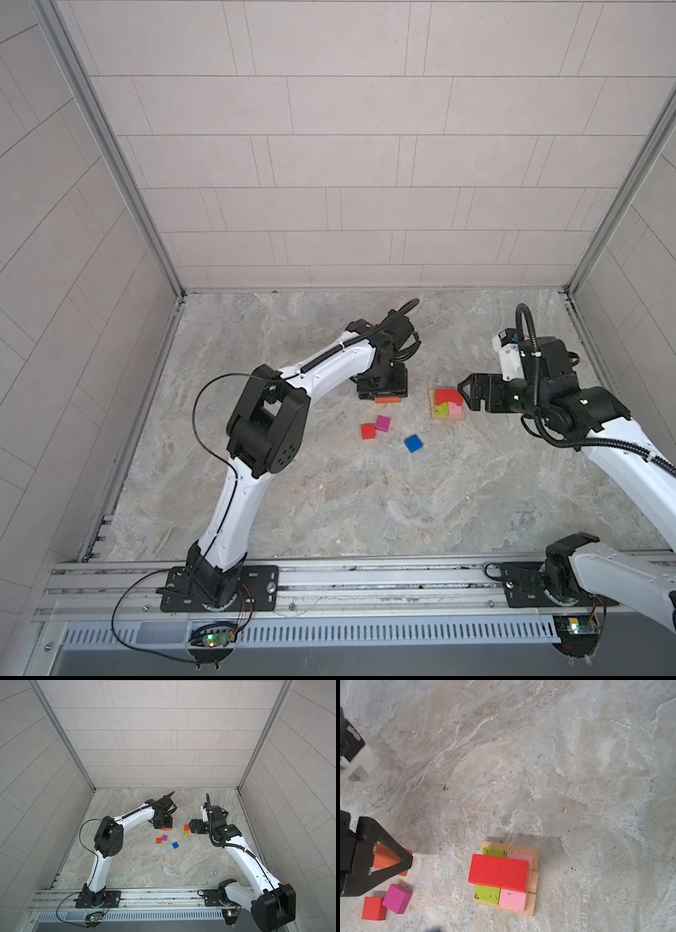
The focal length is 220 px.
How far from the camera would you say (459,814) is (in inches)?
12.72

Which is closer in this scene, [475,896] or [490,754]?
[475,896]

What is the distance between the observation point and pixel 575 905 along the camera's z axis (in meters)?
0.25

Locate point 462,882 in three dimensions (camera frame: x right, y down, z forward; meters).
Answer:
(-0.062, 0.097, 0.283)

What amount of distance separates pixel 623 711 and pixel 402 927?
0.40 metres

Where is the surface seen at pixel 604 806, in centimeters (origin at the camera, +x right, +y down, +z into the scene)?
(11.5, 0.3, 29.0)

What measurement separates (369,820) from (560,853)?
0.21m

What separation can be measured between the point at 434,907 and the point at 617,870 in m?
0.23

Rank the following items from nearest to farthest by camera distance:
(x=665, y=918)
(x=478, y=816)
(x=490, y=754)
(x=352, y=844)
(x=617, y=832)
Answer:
(x=352, y=844)
(x=665, y=918)
(x=617, y=832)
(x=478, y=816)
(x=490, y=754)

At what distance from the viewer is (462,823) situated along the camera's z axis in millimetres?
317

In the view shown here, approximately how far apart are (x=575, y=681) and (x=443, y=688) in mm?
219

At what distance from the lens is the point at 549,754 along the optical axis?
1.090 feet

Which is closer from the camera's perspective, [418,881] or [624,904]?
[624,904]

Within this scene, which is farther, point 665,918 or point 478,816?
point 478,816

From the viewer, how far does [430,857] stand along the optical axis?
0.30 m

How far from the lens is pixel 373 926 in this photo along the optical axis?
0.28 m

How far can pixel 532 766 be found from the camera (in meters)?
0.33

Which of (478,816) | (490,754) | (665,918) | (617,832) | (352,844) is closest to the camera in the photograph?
(352,844)

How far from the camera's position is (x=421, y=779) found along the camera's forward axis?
1.183 feet

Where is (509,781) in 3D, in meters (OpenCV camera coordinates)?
(-0.001, -0.029, 0.328)

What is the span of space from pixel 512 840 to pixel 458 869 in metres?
0.08

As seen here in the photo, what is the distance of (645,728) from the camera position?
32.0cm

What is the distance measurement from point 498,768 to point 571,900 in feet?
0.64
